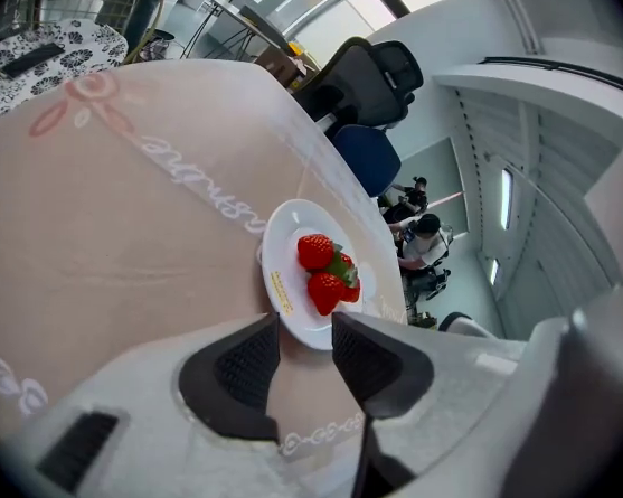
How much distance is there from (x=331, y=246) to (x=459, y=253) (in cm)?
523.2

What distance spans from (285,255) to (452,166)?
4.577m

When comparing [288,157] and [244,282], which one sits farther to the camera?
[288,157]

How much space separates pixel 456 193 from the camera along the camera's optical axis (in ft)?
10.941

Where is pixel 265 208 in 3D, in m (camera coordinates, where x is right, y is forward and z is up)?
(-0.042, 0.146, 0.036)

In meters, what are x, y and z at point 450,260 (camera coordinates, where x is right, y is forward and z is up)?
(3.672, 3.773, -0.376)

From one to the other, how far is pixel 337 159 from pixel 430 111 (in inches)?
142.56

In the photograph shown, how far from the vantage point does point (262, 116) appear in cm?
18.2

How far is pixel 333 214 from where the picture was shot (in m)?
0.252

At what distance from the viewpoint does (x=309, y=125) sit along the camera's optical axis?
0.307m

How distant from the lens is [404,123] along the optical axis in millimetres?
2450

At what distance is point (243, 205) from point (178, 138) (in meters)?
0.075

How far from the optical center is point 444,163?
288.2 centimetres

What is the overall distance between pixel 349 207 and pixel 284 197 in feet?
0.595

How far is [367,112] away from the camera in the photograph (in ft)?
2.450

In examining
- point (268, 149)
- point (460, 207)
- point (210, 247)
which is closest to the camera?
point (210, 247)

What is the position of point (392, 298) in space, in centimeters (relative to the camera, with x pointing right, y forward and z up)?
(18.1, 35.7, -11.4)

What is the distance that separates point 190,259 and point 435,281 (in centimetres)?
497.6

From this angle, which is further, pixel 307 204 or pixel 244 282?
pixel 307 204

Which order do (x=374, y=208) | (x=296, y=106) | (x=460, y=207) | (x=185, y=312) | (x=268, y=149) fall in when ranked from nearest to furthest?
(x=185, y=312) → (x=268, y=149) → (x=296, y=106) → (x=374, y=208) → (x=460, y=207)

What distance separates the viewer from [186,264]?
0.084 meters

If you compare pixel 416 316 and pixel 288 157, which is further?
pixel 416 316

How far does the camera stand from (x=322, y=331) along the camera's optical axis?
14.9cm
